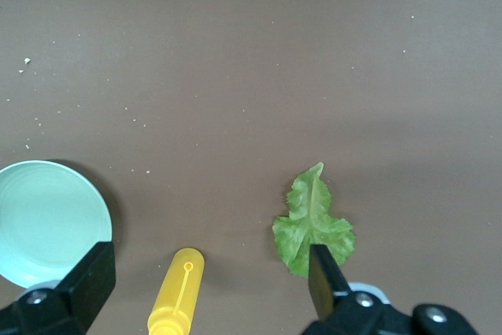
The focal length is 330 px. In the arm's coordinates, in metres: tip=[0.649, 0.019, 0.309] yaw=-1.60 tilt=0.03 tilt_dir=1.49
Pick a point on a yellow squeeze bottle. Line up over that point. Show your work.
Yellow squeeze bottle: pixel (170, 318)
Going straight down, the gripper lands at: (233, 148)
Error right in the picture ≈ -0.066 m
Error up in the picture ≈ -0.162 m
Picture right, in the arm's axes = (cos(yaw), sin(yaw)) = (cos(-1.60), sin(-1.60)) = (-0.029, -1.000)
Picture up, in the arm's axes = (-sin(yaw), cos(yaw)) = (1.000, -0.029)
Move = error right × picture right + error up × picture up = -0.066 × (-0.029, -1.000) + (-0.162) × (1.000, -0.029) = (-0.160, 0.071) m
Target = tip + move = (0.649, 0.019) + (-0.160, 0.071) = (0.489, 0.090) m
Length of the move = √((-0.160)² + 0.071²) = 0.175 m
Lined up before moving (within 0.02 m)? 0.175 ≥ 0.02, so no
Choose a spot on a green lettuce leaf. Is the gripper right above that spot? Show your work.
Green lettuce leaf: pixel (307, 225)
Going straight down, the gripper lands at: (233, 148)
Error right in the picture ≈ 0.105 m
Error up in the picture ≈ -0.113 m
Picture right, in the arm's axes = (cos(yaw), sin(yaw)) = (cos(-1.60), sin(-1.60)) = (-0.029, -1.000)
Picture up, in the arm's axes = (-sin(yaw), cos(yaw)) = (1.000, -0.029)
Move = error right × picture right + error up × picture up = 0.105 × (-0.029, -1.000) + (-0.113) × (1.000, -0.029) = (-0.116, -0.102) m
Target = tip + move = (0.649, 0.019) + (-0.116, -0.102) = (0.533, -0.083) m
Length of the move = √((-0.116)² + (-0.102)²) = 0.154 m
Lined up (within 0.02 m)? 0.154 ≥ 0.02, so no
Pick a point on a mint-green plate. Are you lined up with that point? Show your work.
Mint-green plate: pixel (41, 214)
Going straight down, the gripper lands at: (233, 148)
Error right in the picture ≈ -0.285 m
Error up in the picture ≈ -0.095 m
Picture right, in the arm's axes = (cos(yaw), sin(yaw)) = (cos(-1.60), sin(-1.60)) = (-0.029, -1.000)
Picture up, in the arm's axes = (-sin(yaw), cos(yaw)) = (1.000, -0.029)
Move = error right × picture right + error up × picture up = -0.285 × (-0.029, -1.000) + (-0.095) × (1.000, -0.029) = (-0.087, 0.288) m
Target = tip + move = (0.649, 0.019) + (-0.087, 0.288) = (0.562, 0.307) m
Length of the move = √((-0.087)² + 0.288²) = 0.301 m
Lined up (within 0.02 m)? 0.301 ≥ 0.02, so no
